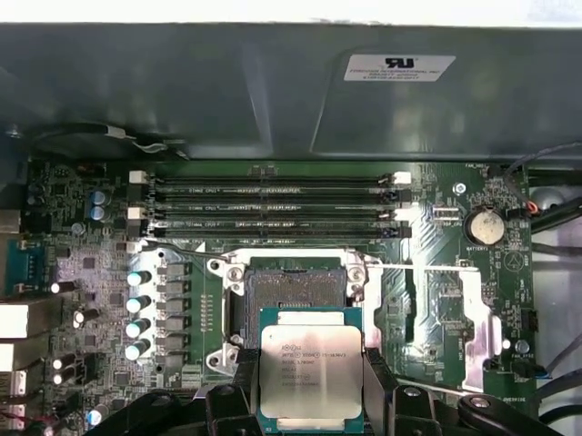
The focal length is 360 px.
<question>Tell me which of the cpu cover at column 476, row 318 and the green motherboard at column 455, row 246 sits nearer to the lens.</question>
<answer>the cpu cover</answer>
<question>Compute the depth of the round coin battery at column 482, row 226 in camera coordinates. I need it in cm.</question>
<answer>21.0 centimeters</answer>
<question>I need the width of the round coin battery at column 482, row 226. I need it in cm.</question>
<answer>2.3 centimeters</answer>
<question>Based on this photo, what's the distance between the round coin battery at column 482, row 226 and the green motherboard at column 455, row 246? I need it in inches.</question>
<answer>0.8 inches</answer>
